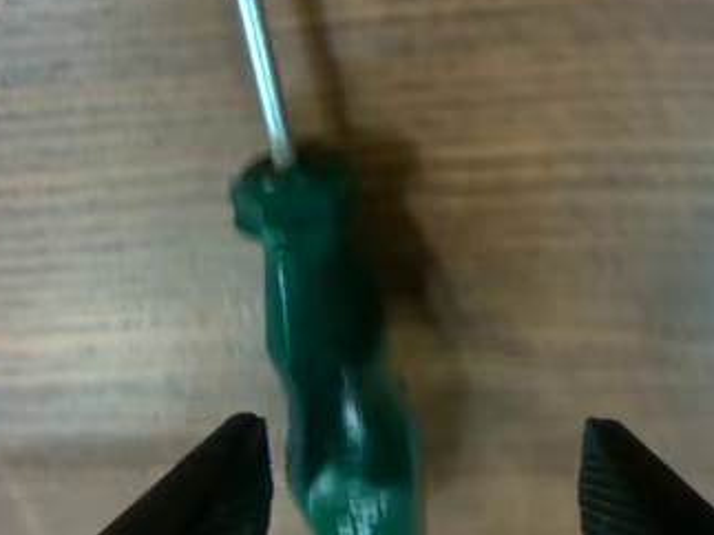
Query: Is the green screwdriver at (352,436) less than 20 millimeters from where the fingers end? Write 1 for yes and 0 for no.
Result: 1
